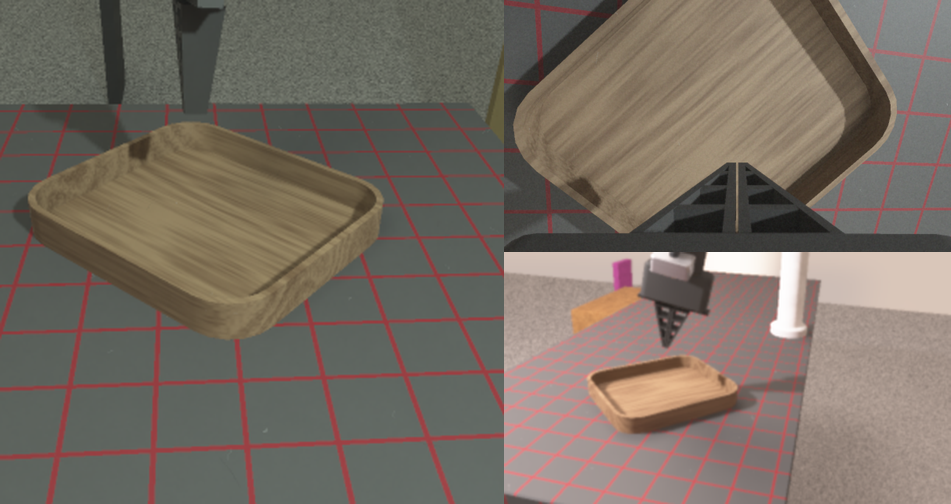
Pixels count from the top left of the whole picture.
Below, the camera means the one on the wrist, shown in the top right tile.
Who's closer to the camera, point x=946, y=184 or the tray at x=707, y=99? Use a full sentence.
Comparing point x=946, y=184 and the tray at x=707, y=99, the smaller distance from the camera belongs to the tray at x=707, y=99.
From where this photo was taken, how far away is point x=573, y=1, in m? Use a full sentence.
Relative to the camera, point x=573, y=1 sits at a depth of 0.188 meters.
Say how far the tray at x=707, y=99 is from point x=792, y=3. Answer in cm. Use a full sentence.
Between the tray at x=707, y=99 and point x=792, y=3, the distance is 8.8 centimeters.
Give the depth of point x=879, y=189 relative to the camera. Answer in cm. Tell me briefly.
Point x=879, y=189 appears at a camera distance of 27.0 centimeters.
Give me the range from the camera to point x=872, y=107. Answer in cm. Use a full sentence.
Relative to the camera, point x=872, y=107 sits at a depth of 23.9 centimeters.
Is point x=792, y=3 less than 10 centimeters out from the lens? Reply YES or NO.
NO.
